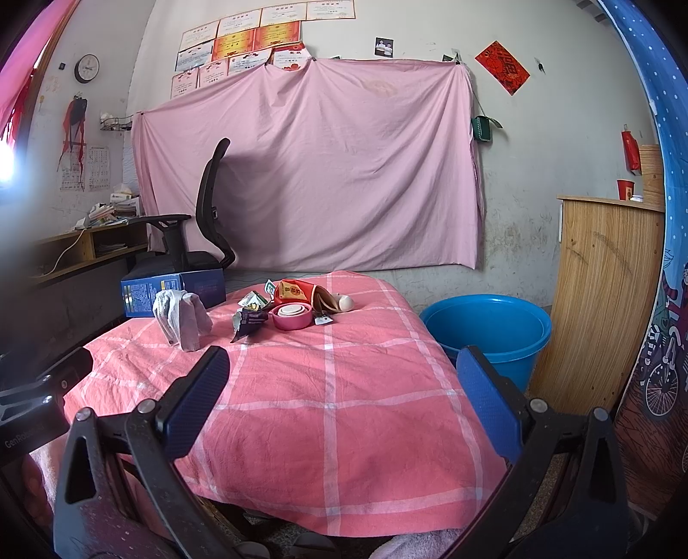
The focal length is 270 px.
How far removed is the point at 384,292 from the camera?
48.3 cm

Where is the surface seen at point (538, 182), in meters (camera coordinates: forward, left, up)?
(1.225, -1.240, 0.571)

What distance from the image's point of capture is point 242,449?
156 mm

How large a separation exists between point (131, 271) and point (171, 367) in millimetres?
842

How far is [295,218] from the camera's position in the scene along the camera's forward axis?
50.20 inches

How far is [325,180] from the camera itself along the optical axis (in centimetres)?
123.3

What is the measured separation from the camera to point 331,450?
0.155 metres

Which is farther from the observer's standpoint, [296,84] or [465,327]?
[296,84]

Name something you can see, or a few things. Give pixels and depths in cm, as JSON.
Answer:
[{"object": "blue tub", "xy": [488, 329], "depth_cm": 53.7}]

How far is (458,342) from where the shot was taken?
56.2 centimetres

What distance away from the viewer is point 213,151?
118.0 cm

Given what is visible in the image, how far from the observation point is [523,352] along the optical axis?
309 mm

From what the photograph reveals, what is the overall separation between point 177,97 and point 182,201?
0.666 meters

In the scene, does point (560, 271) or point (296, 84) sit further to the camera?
point (296, 84)

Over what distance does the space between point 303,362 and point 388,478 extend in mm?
155

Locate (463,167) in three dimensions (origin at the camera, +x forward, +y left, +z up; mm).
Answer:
(1167, -633, 544)

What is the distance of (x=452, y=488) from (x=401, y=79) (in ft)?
5.039

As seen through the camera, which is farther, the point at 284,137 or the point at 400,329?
the point at 284,137
